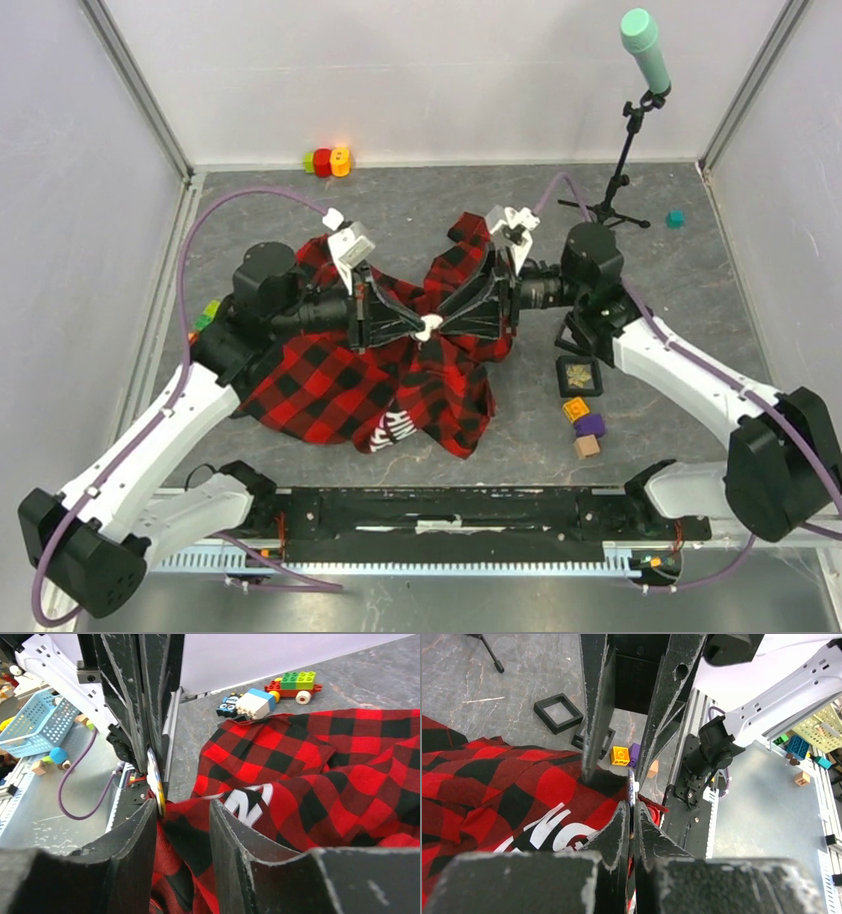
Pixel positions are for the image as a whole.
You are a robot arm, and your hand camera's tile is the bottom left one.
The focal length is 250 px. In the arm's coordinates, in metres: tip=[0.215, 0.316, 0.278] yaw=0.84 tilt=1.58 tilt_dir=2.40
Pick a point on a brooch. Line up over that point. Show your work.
Brooch: at (156, 781)
Where the gripper would land: (189, 812)
Offset right in the image: about -0.010 m
Offset up in the image: about 0.007 m
Image right, in the arm's axes = (cos(yaw), sin(yaw)) = (cos(0.84), sin(0.84)) = (0.667, 0.745)
Image up, in the arm's axes = (-sin(yaw), cos(yaw)) = (-0.745, 0.667)
Move = offset right * image right + offset up * image up = -0.010 * (0.667, 0.745) + 0.007 * (-0.745, 0.667) = (-0.012, -0.003) m
New position = tip + move = (0.215, 0.316) + (-0.012, -0.003) = (0.203, 0.313) m
Length of the move = sqrt((-0.012)^2 + (-0.003)^2) = 0.012 m
Lined up before the move (within 0.02 m)? 0.012 < 0.02, so yes
